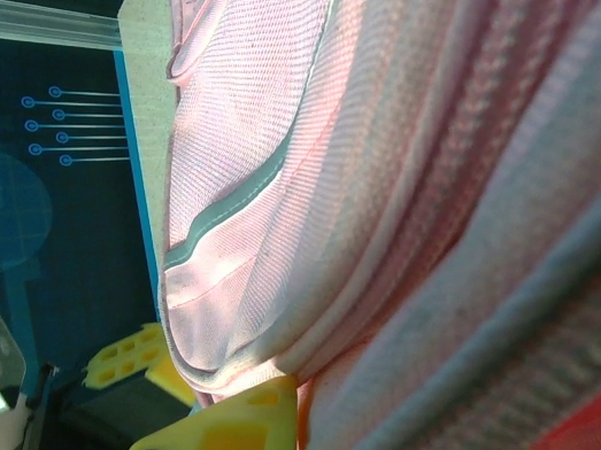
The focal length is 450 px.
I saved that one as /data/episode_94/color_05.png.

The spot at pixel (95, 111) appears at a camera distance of 0.75 m.
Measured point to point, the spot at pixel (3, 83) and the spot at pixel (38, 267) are 0.28 m apart.
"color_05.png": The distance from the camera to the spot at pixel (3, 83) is 0.69 m.
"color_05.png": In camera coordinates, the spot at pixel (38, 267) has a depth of 0.68 m.
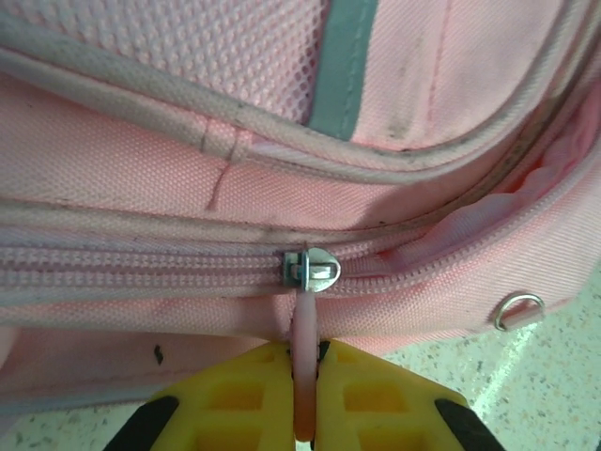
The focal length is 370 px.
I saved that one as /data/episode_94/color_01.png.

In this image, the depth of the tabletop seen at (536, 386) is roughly 0.19 m.
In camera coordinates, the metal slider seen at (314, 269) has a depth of 0.08 m.
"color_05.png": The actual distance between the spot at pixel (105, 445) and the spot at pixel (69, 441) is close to 0.02 m.
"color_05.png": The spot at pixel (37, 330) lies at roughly 0.67 m from the camera.
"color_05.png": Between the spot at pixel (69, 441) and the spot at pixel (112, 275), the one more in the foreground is the spot at pixel (69, 441).
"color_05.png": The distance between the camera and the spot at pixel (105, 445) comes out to 0.23 m.
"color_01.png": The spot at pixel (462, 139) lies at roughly 0.08 m from the camera.
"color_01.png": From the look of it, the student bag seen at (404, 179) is 0.08 m from the camera.
